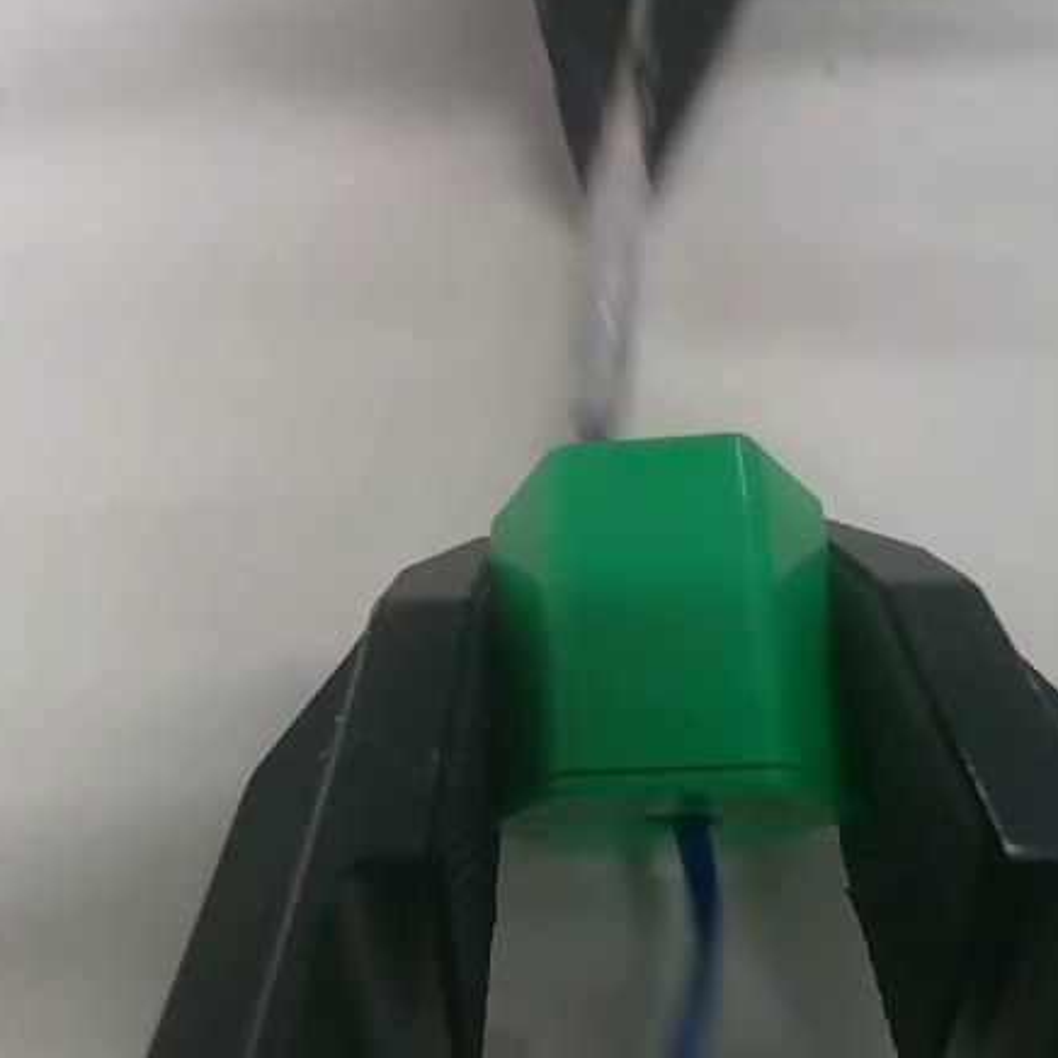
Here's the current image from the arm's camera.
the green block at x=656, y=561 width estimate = 3 centimeters
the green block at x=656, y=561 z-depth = 8 centimeters
